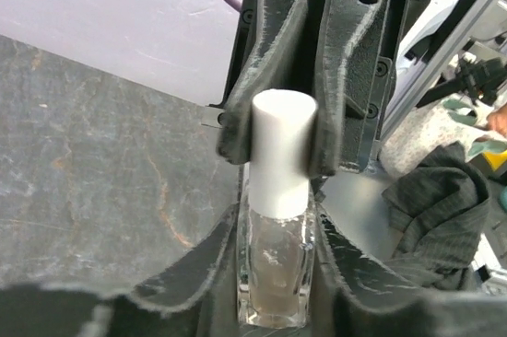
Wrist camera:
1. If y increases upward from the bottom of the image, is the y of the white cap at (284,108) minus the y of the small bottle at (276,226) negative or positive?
Positive.
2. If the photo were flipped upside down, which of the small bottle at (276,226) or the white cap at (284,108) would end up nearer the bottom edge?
The white cap.
